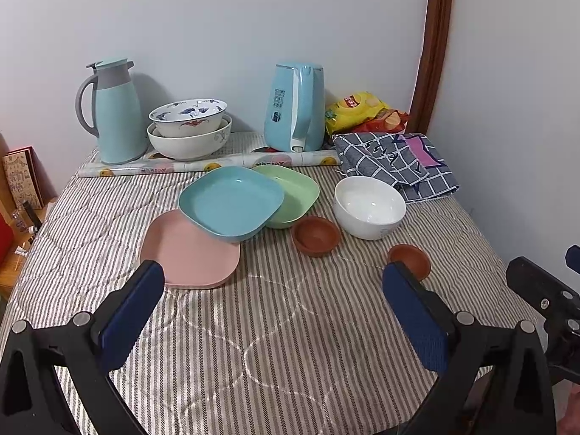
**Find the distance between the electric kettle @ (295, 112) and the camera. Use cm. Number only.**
52.6

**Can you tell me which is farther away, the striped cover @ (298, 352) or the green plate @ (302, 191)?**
green plate

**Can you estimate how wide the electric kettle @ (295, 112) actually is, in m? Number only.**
0.129

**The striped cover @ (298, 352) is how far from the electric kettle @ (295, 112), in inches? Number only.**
17.3

